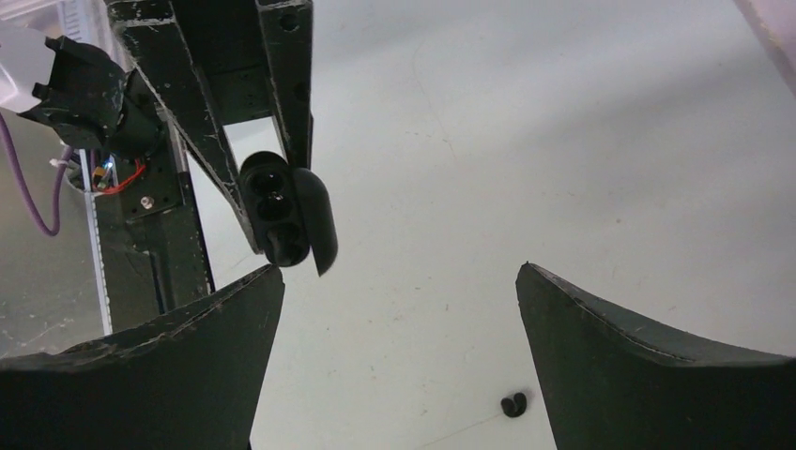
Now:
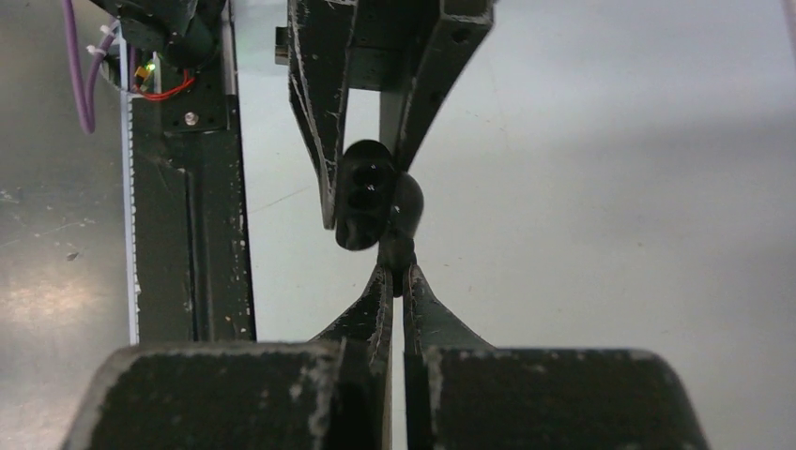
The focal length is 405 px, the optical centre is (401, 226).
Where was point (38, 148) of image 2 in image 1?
[17, 262]
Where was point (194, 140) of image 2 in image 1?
[154, 221]
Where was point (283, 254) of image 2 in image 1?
hidden
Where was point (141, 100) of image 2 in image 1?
[102, 197]
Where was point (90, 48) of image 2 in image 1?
[53, 161]
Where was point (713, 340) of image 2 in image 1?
[732, 306]
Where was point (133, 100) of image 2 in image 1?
[96, 199]
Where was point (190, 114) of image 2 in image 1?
[145, 199]
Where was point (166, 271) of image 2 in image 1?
hidden
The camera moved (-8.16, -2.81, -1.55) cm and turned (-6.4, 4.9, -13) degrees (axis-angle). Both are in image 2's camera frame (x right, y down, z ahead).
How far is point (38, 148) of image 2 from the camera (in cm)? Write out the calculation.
In image 1: (17, 262)
Lens distortion: small
With the camera's turn undone = (17, 262) rotated by (6.4, -4.9, 13) degrees = (-51, 118)
Shift in x = -51 - 38 = -89 px
Pixels from centre = -51 - 401 = -452 px
Depth = (focal length * move right - pixels from centre * move ahead) / shift = (405 * (-8.16) - (-452) * (-1.55)) / (-89) = (-3304.8 - 700.6) / (-89) = -4005.4 / (-89) = 45.0 cm
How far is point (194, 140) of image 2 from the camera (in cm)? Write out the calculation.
In image 1: (154, 221)
Lens distortion: small
With the camera's turn undone = (154, 221) rotated by (6.4, -4.9, 13) degrees = (113, 110)
Shift in x = 113 - 194 = -81 px
Pixels from centre = 113 - 401 = -288 px
Depth = (focal length * move right - pixels from centre * move ahead) / shift = (405 * (-8.16) - (-288) * (-1.55)) / (-81) = (-3304.8 - 446.4) / (-81) = -3751.2 / (-81) = 46.3 cm
